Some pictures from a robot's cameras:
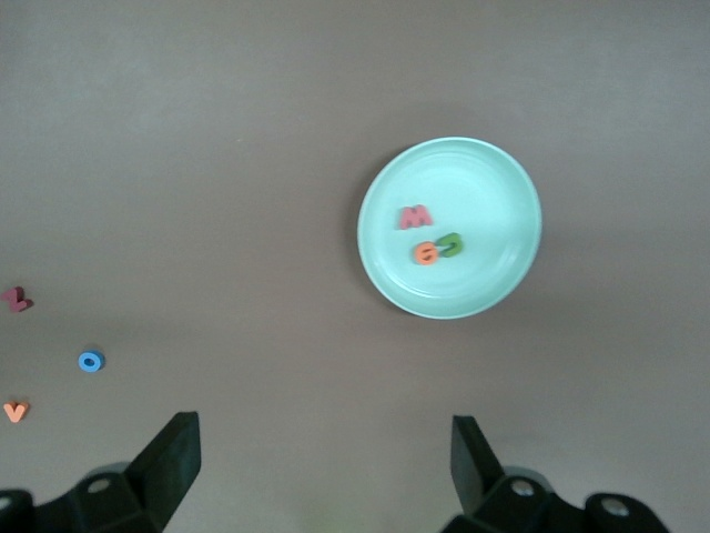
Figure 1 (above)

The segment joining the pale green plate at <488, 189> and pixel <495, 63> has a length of 12.8 centimeters.
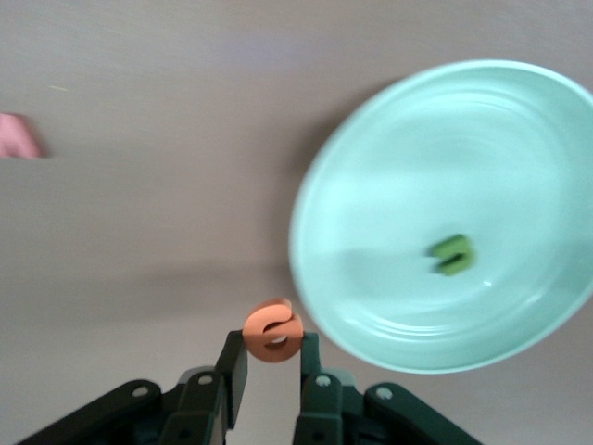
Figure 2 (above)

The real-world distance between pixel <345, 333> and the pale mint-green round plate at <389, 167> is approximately 11.1 centimeters.
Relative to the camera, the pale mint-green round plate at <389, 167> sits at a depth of 21.4 centimeters.
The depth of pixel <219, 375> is 12.1 centimeters.
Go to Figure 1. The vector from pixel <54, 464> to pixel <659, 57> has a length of 84.5 centimeters.
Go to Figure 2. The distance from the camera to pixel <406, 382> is 27.9 centimeters.
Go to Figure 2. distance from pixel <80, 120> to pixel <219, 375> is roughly 16.6 centimeters
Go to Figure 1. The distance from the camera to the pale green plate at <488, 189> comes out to 46.9 centimeters.
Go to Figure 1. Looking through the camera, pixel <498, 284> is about 48.8 centimeters away.
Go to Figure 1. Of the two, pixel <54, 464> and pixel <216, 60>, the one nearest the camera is pixel <216, 60>.
